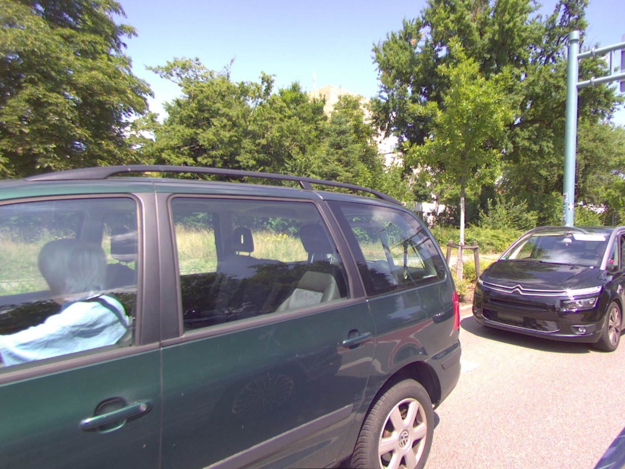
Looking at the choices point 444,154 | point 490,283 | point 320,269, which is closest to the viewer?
point 320,269

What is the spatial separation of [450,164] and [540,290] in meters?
4.41

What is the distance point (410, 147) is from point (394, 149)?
1.92 ft

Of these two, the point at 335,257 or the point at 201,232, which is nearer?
the point at 201,232

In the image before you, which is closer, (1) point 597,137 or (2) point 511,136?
(2) point 511,136

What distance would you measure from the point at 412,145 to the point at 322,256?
18.4 feet

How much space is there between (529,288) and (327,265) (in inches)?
116

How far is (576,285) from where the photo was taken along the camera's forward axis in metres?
4.72

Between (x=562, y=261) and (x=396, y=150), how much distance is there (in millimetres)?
4522

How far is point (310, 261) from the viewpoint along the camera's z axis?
379 cm

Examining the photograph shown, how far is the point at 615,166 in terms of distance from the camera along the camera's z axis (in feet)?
112

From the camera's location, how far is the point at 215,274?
3.22 meters

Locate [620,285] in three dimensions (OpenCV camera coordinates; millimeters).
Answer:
(4114, 655, 4996)

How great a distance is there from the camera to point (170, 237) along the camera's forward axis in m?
1.65

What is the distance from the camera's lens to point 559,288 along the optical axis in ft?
15.5

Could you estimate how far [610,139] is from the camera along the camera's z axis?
31.4m

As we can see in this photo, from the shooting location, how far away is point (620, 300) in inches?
198

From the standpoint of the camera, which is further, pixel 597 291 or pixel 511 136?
pixel 511 136

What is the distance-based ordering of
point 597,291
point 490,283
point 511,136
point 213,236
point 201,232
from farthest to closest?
point 511,136 > point 490,283 > point 597,291 > point 213,236 > point 201,232

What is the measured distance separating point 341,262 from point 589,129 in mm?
37920

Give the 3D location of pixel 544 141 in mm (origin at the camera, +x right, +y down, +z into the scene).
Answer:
(13478, -5175, 21852)

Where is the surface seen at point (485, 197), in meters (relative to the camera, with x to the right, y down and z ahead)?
(11.63, -2.35, 25.52)

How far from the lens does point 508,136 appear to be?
2302 cm
